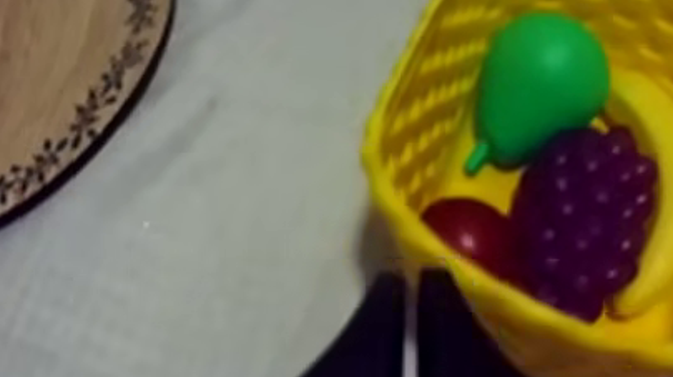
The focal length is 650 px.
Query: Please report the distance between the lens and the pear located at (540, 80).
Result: It's roughly 10.9 inches from the lens.
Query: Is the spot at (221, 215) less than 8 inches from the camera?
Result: no
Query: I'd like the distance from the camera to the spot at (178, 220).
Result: Approximately 12.1 inches.
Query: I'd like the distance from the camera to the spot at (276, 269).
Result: I'd estimate 11.6 inches.
